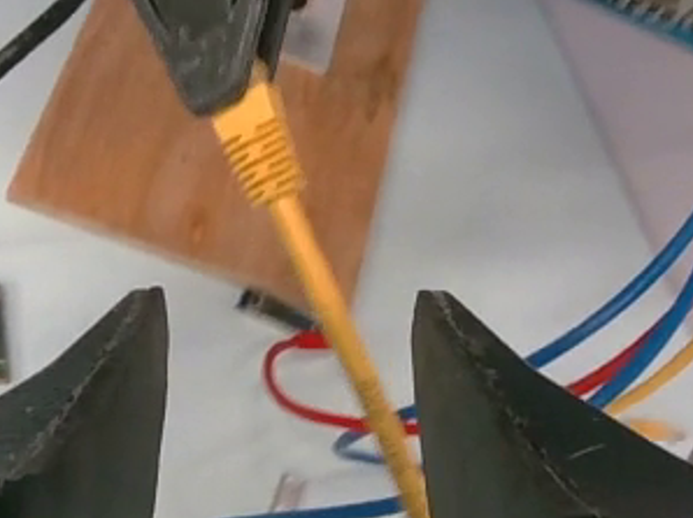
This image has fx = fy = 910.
is the camera less than 100 cm away from the point at (617, 70)
Yes or no?
yes
Does the camera see the point at (29, 414) from a shorter distance than the point at (549, 198)? Yes or no?
yes
Measure how far the point at (549, 198) and the point at (187, 435) are from each other. In cm, please. Just the number.
33.1
The point at (187, 435) closer than the point at (626, 112)? Yes or no?
yes
how far apart the point at (29, 414) and the point at (247, 261)
In cm, please. Just the number.
47.5
